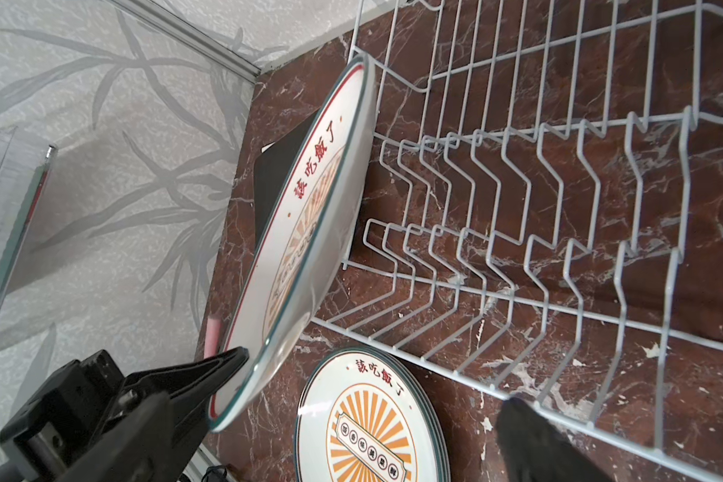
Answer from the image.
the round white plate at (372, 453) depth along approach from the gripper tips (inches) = 6.7
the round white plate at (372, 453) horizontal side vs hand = right
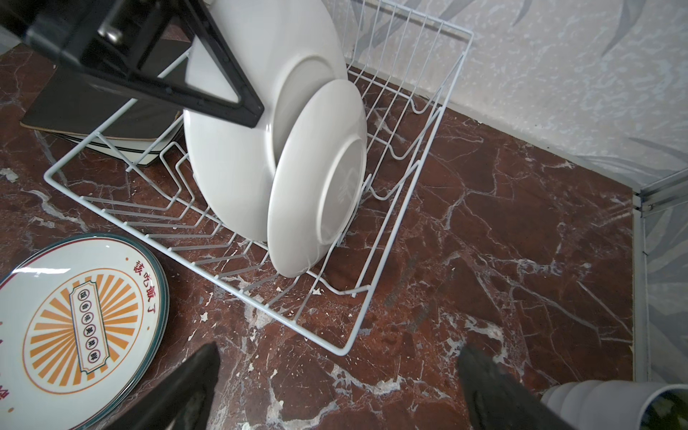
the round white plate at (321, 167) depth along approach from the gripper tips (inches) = 5.2
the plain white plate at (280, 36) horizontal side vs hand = left
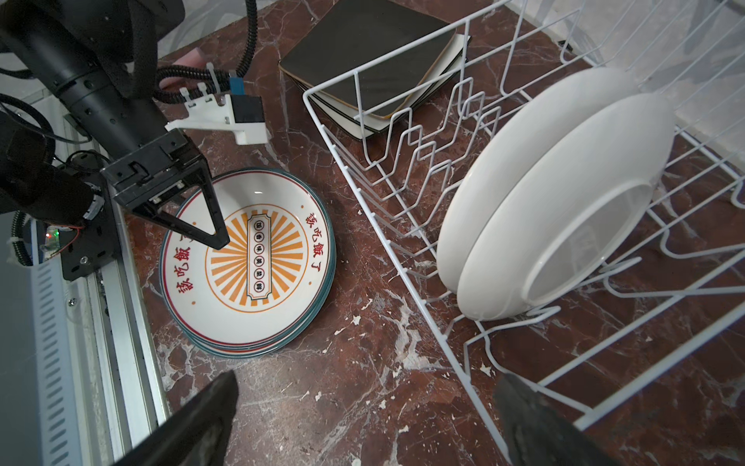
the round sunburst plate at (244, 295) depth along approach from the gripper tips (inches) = 7.3
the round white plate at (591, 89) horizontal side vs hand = right
